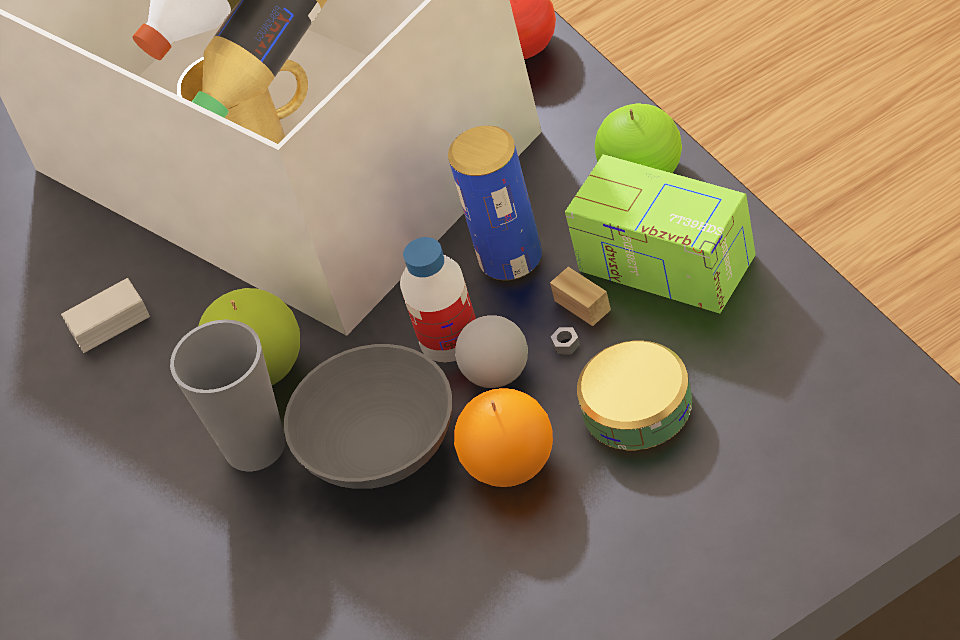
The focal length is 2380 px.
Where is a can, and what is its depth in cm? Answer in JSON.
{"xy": [495, 202], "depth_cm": 186.0}
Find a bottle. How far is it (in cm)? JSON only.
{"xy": [252, 50], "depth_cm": 195.7}
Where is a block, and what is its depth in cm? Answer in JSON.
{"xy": [580, 296], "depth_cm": 187.9}
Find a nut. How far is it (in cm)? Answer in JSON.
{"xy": [563, 335], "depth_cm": 188.1}
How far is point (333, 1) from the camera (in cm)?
210.5
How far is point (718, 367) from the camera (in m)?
1.837
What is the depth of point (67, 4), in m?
2.071
